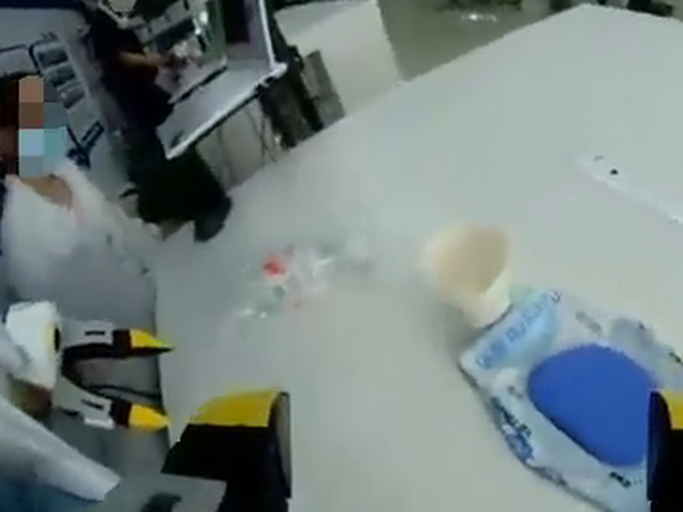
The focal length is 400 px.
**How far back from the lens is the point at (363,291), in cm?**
42.6

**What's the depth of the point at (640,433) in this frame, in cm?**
19.4

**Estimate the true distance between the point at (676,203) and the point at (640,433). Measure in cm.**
25.2

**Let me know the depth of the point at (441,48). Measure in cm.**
308.6

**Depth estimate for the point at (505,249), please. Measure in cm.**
27.2

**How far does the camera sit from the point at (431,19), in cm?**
386.1

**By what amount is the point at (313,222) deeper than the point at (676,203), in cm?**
25.6

